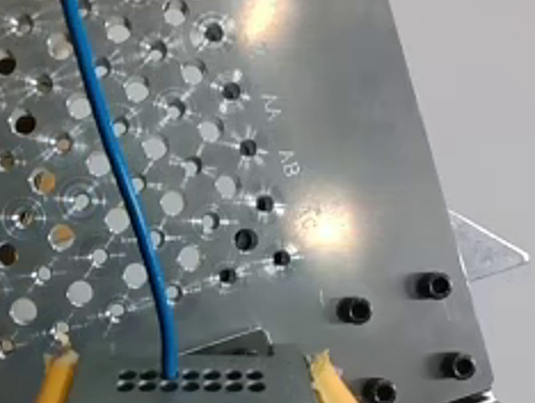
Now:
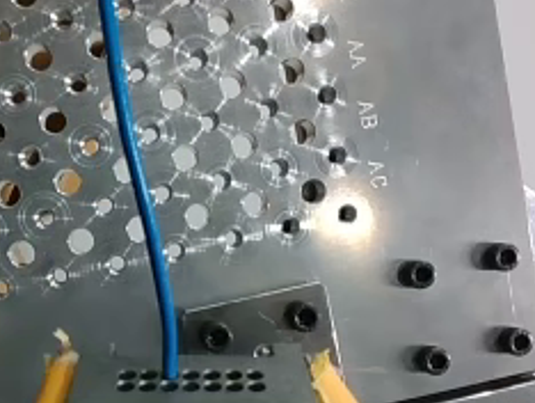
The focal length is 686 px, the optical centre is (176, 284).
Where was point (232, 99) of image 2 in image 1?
[157, 160]
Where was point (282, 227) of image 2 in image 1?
[220, 278]
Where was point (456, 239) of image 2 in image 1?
[388, 272]
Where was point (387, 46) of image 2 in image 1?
[302, 96]
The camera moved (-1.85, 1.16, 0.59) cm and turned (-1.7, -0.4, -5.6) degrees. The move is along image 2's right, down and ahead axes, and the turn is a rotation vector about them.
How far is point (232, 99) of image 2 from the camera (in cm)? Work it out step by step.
Match in image 1: (157, 160)
Lens distortion: small
Without the rotation = (157, 160) rotated by (1.7, 0.4, 5.6) degrees = (175, 138)
Disparity in x = 175 - 232 = -57 px
Pixels from centre = 175 - 176 = -1 px
Depth = (focal length × move right - pixels from centre × move ahead) / disparity = (686 × (-1.85) - (-1) × 0.59) / (-57) = (-1269.1 - (-0.59)) / (-57) = -1268.51 / (-57) = 22.3 cm
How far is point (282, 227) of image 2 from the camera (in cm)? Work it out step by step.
Match in image 1: (220, 278)
Lens distortion: small
Without the rotation = (220, 278) rotated by (1.7, 0.4, 5.6) degrees = (226, 262)
Disparity in x = 226 - 282 = -56 px
Pixels from centre = 226 - 176 = 50 px
Depth = (focal length × move right - pixels from centre × move ahead) / disparity = (686 × (-1.85) - 50 × 0.59) / (-56) = (-1269.1 - 29.5) / (-56) = -1298.6 / (-56) = 23.2 cm
